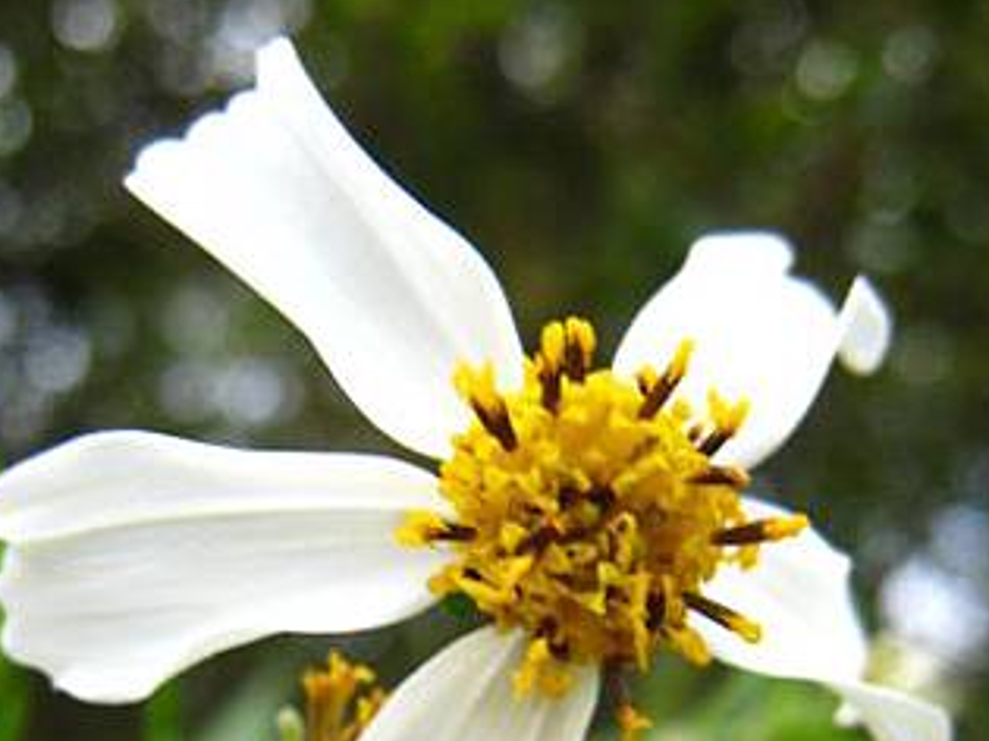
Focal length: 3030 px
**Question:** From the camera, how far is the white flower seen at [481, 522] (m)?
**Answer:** 0.102

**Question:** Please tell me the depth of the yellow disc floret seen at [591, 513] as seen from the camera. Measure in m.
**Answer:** 0.105

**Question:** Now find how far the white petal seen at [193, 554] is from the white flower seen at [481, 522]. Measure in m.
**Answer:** 0.011

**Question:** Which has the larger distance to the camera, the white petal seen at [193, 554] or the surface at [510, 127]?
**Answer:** surface at [510, 127]

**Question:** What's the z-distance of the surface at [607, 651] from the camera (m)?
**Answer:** 0.103

